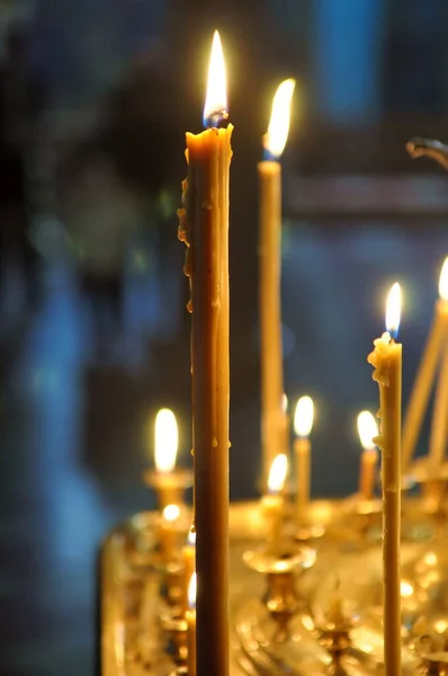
Could you tell me how far apart the small flame at pixel (216, 86) and the candle in background at pixel (271, 279) really are in mm? No need to be exact. Leave out the unit.
167
how much further is the gold candle holder at pixel (280, 584) than the small flame at pixel (216, 86) from the cam
(in mm) No need to be exact. Leave out the unit.
108
distance the surface at (208, 372) and the gold candle holder at pixel (280, 584)
(in mm) No need to be exact. Leave out the unit.
149
Find the distance between the candle in background at pixel (271, 279) and the camera. (in mm) No need to be exact. Leave out the unit.
560
How far is the surface at (208, 372) from where the picture was taken in mm? No need to be exact. Leave out the unit.
387
Is the surface at (214, 368) further away from the camera than the surface at (164, 428)?
No.
I need the actual distance from the surface at (187, 227) to the surface at (164, 428), not the on-screen one. (in mm) No need to be exact. Leave out the unit.
180
